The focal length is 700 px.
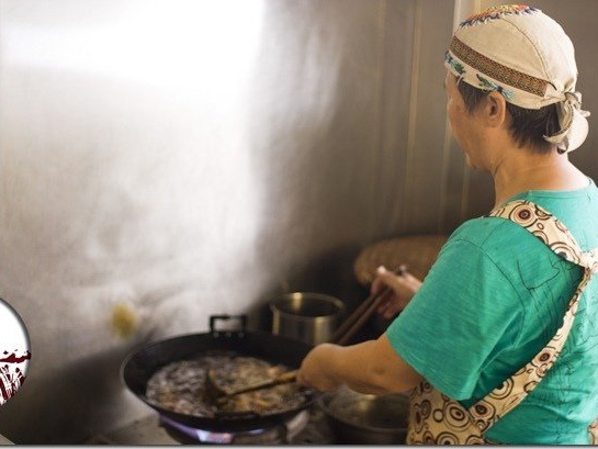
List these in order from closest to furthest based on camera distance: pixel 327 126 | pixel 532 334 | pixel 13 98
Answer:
pixel 532 334 → pixel 13 98 → pixel 327 126

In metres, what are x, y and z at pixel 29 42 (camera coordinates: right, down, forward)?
(-0.61, -0.41, 1.55)

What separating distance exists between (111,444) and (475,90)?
1.39 metres

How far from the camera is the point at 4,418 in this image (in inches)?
66.6

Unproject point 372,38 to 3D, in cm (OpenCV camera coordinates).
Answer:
(25, -64, 243)

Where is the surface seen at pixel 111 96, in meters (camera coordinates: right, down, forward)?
(-0.48, -0.33, 1.75)

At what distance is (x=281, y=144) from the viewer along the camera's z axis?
91.6 inches

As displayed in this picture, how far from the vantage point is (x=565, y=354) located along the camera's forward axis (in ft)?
3.73

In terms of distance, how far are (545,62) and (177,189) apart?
3.97 ft

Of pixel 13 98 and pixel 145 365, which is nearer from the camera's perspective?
pixel 13 98

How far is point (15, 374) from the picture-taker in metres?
1.52

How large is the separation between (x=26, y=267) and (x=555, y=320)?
1.20 meters

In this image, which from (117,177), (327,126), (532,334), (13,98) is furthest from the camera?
(327,126)

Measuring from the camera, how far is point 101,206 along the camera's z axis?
5.91 feet

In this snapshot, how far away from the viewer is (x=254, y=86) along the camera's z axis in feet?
7.08

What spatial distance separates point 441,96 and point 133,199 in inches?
47.2

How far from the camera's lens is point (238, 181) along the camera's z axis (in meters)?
2.21

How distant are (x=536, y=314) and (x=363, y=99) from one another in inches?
62.9

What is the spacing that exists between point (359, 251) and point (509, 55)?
68.0 inches

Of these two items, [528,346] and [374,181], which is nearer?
[528,346]

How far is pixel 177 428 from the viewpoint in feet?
5.70

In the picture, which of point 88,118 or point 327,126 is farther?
point 327,126

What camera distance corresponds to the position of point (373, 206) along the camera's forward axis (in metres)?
2.72
